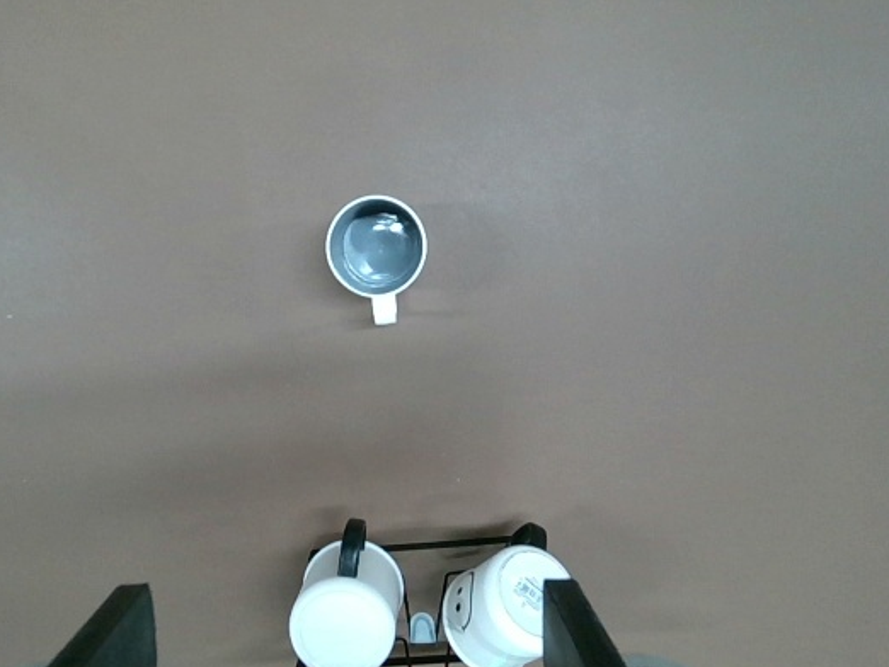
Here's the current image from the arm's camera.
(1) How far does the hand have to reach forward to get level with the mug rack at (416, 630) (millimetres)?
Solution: Approximately 356 millimetres
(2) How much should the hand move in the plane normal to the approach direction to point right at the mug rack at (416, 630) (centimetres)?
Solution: 3.4 centimetres to the right, 21.2 centimetres down
